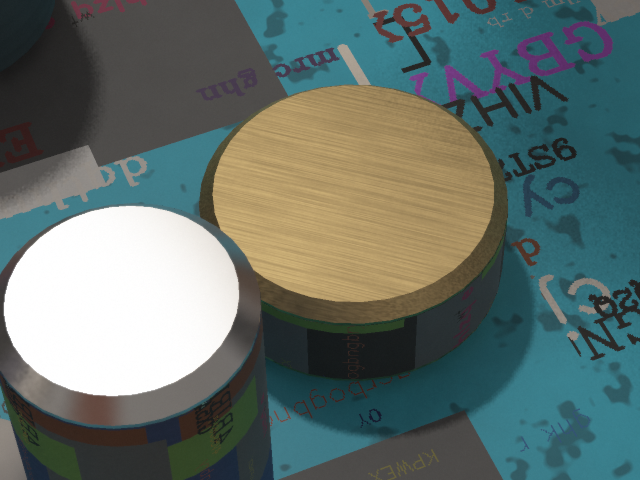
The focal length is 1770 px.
Is the can at (362, 227) more distant from the camera than 800 mm? (yes/no)
no
The point at (91, 463) vs the point at (3, 437): is the first one farther from the camera? (yes/no)
no
Which of these is closer to the viewer: the point at (13, 465) or the point at (49, 382)? Reply in plain English.
The point at (49, 382), it seems.
Please determine how far apart the can at (362, 227) and the point at (76, 294) are. Reply in plain English.
My estimate is 148 mm.
what is distance of the point at (76, 294) to the camera
Reply in plain English.
About 339 mm.
I'd like the distance from the camera to the point at (144, 469). Reply in plain English.
It's roughly 338 mm from the lens.
Give the depth of the point at (60, 227) relative to the camera. Reply in plain English.
The depth is 349 mm.
